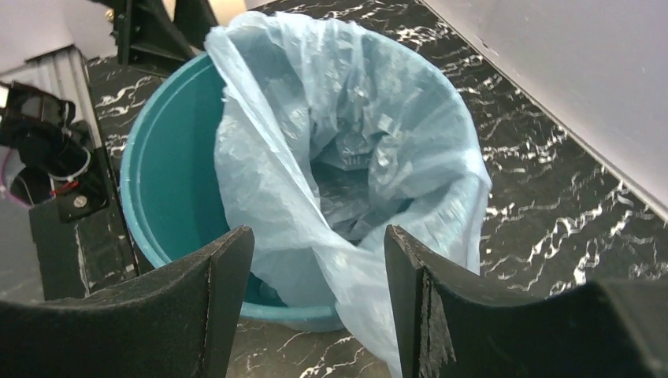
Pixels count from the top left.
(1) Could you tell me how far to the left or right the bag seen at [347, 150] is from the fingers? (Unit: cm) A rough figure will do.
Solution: 2 centimetres right
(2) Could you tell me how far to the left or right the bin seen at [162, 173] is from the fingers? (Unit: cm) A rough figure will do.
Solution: 12 centimetres left
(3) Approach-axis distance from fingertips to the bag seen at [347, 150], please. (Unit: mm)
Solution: 183 millimetres
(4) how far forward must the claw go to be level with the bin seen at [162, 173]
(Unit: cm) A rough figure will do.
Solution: 10 centimetres
